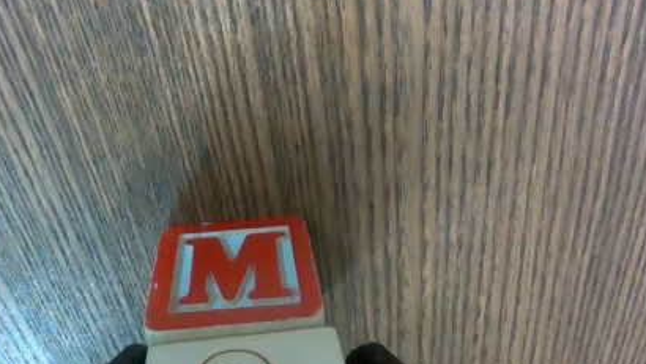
Is point (501, 139) nearer than 0.2m to the camera or not? (Y/N) Y.
How far into the scene is point (49, 205), counting from the camera? (in m) Leave out the unit. 0.099
Depth estimate for point (205, 24), please. (in m) Leave out the unit. 0.087
Is point (74, 263) in excess of 0.05m from the lens? (Y/N) Y.
What's the depth to point (423, 63)? (in m) Leave out the unit. 0.097
What's the camera depth reading for point (237, 322)? (in m) Leave out the unit. 0.083
